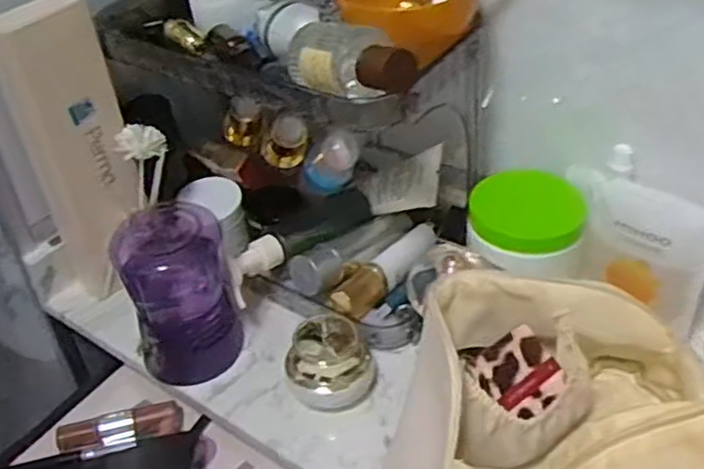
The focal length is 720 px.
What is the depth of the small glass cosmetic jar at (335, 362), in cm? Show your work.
Endpoints: (330, 313), (330, 412)
Physical size ≈ 8.0 cm
Size in the image = 412 - 313 = 99 px
Depth = focal length * physical size / size in the image = 720 * 8.0 / 99 = 58.2 cm
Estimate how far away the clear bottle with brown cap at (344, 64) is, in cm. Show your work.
Endpoints: (287, 49), (419, 74)
Physical size ≈ 9.3 cm
Size in the image = sqrt((419 - 287)^2 + (74 - 49)^2) = 134 px
Depth = focal length * physical size / size in the image = 720 * 9.3 / 134 = 50.0 cm
